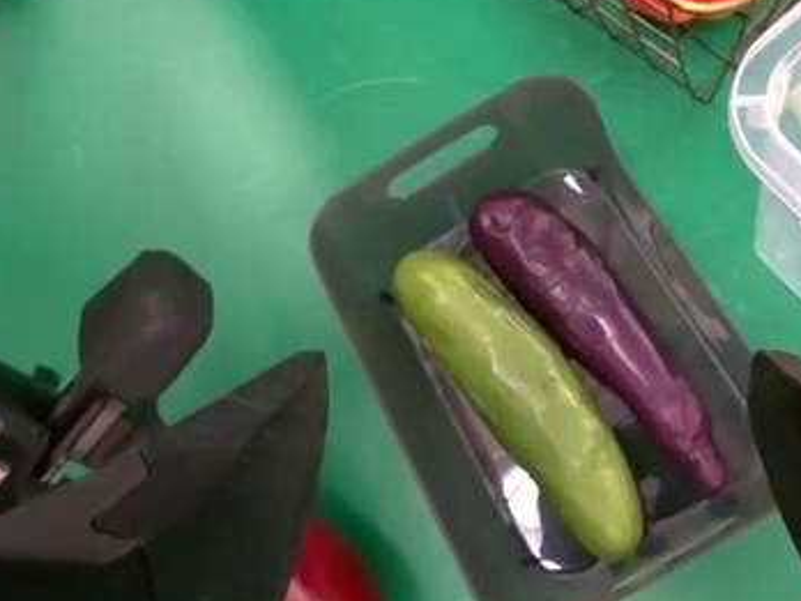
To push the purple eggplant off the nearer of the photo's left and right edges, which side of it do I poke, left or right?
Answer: left
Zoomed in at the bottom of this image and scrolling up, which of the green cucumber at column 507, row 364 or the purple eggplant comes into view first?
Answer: the green cucumber
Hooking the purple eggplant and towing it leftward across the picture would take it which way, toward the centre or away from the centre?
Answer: toward the centre
